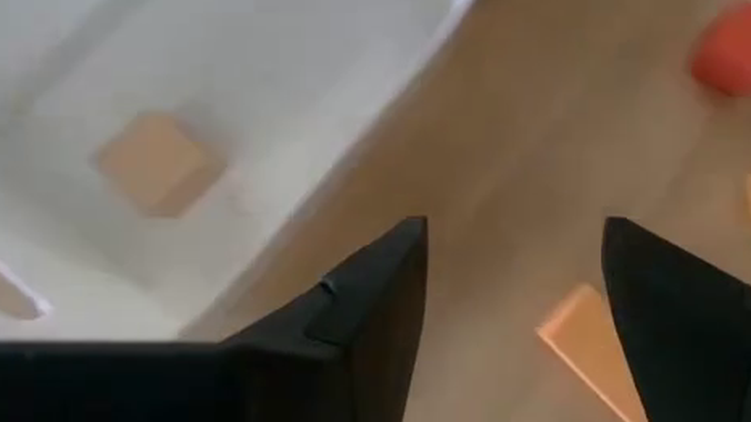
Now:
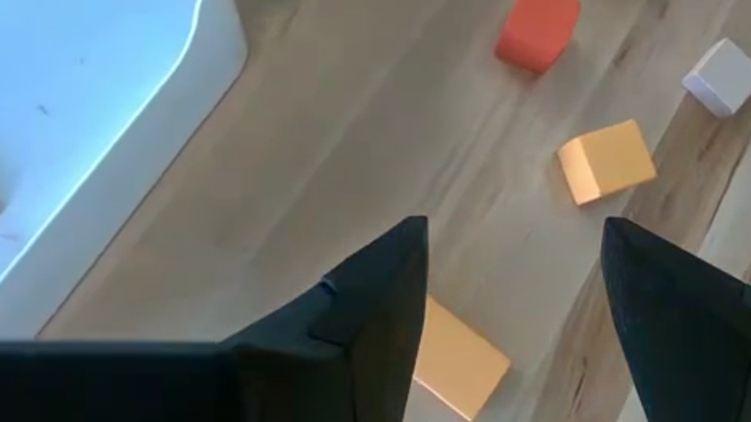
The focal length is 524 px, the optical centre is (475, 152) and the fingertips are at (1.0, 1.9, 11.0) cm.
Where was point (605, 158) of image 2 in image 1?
out of view
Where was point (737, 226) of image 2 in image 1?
out of view
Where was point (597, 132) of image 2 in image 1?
out of view
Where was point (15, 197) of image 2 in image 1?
[238, 161]
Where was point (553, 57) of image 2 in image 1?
out of view
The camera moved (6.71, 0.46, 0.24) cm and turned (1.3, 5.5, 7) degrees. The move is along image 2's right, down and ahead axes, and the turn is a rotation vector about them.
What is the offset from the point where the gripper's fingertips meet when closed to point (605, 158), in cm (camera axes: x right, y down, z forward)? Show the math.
Match in image 1: out of view, so can't triangulate
Estimated depth ≈ 23.6 cm
Right of the camera = (x − centre x) × depth / focal length = (605 − 475) × 23.6 / 524 = 5.9 cm
Down from the camera = (y − centre y) × depth / focal length = (158 − 152) × 23.6 / 524 = 0.3 cm
Offset = (right, down, depth) − fingertips = (5.9, 0.3, 23.6) − (1.0, 1.9, 11.0) = (4.9, -1.6, 12.6) cm
If I closed now, would that point be between the fingertips? no
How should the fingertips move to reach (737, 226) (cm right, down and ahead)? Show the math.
Match in image 1: out of view, so can't triangulate
Estimated depth ≈ 27.3 cm
Right of the camera = (x − centre x) × depth / focal length = (737 − 475) × 27.3 / 524 = 13.7 cm
Down from the camera = (y − centre y) × depth / focal length = (226 − 152) × 27.3 / 524 = 3.9 cm
Offset = (right, down, depth) − fingertips = (13.7, 3.9, 27.3) − (1.0, 1.9, 11.0) = (12.7, 2.0, 16.3) cm
If I closed now, would that point be between the fingertips? no
